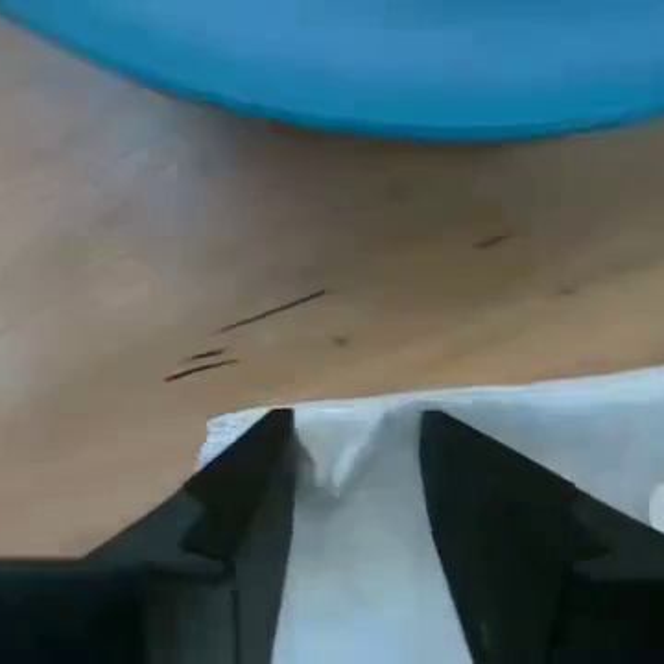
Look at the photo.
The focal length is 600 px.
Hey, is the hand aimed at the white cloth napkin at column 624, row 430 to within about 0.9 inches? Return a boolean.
False
